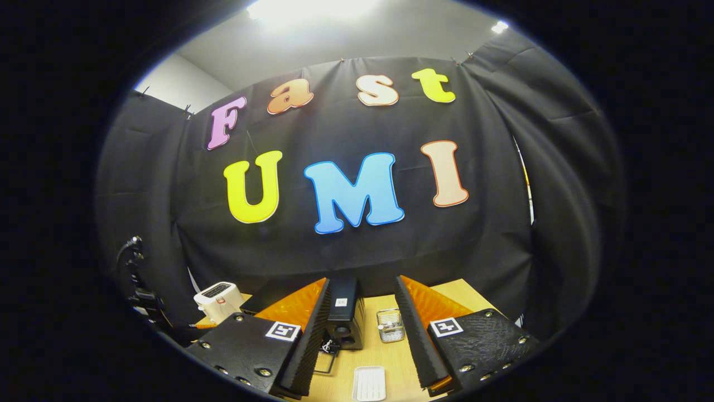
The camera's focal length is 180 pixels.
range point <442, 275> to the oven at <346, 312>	470 mm
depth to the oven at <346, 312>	346 mm
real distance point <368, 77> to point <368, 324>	1168 mm
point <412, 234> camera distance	639 mm
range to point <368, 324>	468 mm
